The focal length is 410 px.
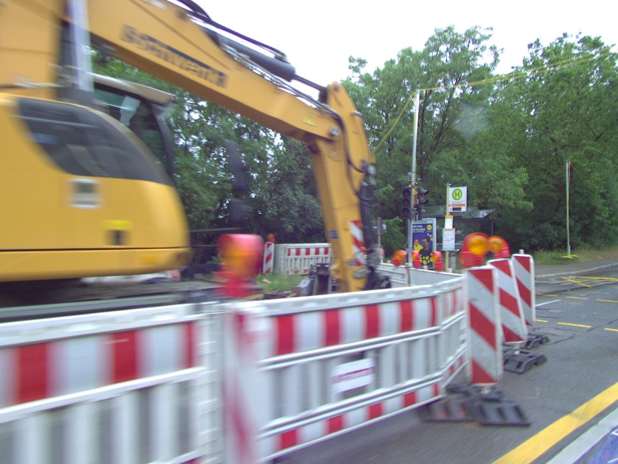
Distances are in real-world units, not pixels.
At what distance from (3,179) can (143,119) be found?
2.09 meters

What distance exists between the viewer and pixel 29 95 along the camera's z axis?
8.75 feet

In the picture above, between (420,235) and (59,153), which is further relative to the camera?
(420,235)

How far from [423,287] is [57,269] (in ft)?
19.5

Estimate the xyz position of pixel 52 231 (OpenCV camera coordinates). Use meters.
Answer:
(-1.62, 0.00, 2.53)

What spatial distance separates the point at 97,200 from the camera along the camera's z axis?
271 centimetres

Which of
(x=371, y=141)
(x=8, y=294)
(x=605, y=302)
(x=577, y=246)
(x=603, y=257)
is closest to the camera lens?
(x=8, y=294)

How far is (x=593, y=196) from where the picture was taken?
90.3 ft

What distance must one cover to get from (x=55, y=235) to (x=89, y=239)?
0.20 m

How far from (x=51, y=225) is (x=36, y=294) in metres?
0.92

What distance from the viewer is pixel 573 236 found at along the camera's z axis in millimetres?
29231

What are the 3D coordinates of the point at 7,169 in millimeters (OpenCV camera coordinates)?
(-1829, -366, 2418)

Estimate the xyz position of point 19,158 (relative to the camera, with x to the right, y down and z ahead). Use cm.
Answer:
(-178, -44, 246)

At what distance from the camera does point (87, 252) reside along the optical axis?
264cm

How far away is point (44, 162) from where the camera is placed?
252 centimetres

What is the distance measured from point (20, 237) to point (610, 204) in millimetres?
33572

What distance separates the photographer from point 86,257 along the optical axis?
8.68ft

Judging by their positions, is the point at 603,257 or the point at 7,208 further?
the point at 603,257

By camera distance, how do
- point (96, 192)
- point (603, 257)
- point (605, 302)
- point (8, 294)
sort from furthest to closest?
point (603, 257) > point (605, 302) > point (8, 294) > point (96, 192)

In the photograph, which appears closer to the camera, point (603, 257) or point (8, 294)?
point (8, 294)

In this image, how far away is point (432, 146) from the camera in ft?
75.0

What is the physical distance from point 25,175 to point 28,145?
18 cm

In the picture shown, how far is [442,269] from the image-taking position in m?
18.4
